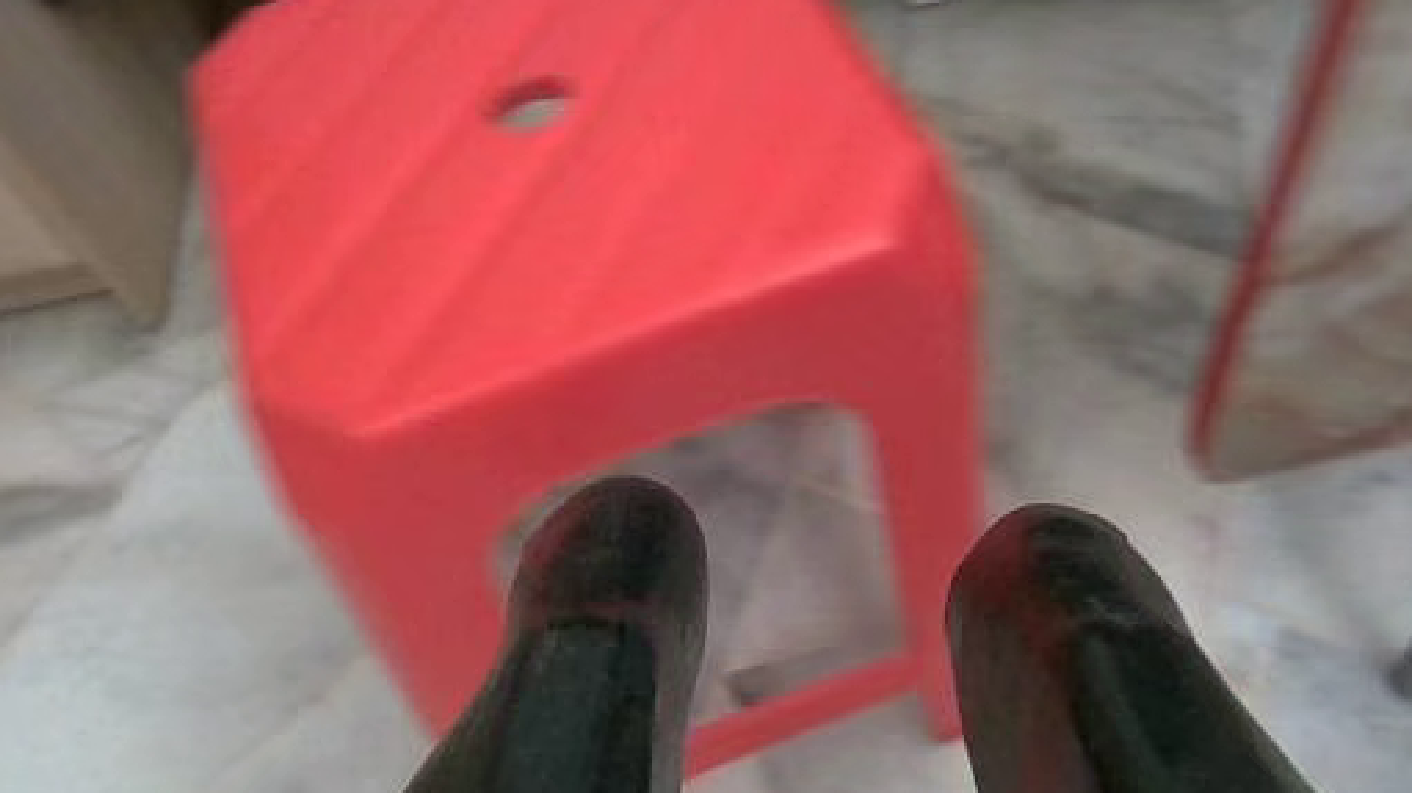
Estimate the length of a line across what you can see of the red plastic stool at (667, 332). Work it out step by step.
True size ≈ 26.6 cm
Opposite edges: (240, 398), (974, 285)
Size in pixels = sqrt((974 - 240)^2 + (398 - 285)^2) = 743 px
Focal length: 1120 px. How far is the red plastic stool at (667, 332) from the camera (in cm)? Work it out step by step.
Depth = focal length * true size / size in pixels = 1120 * 26.6 / 743 = 40.1 cm
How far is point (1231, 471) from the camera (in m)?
0.522
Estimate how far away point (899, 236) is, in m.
0.387
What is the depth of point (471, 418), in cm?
36.7
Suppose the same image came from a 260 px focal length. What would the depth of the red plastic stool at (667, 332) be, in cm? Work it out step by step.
Depth = focal length * true size / size in pixels = 260 * 26.6 / 743 = 9.3 cm
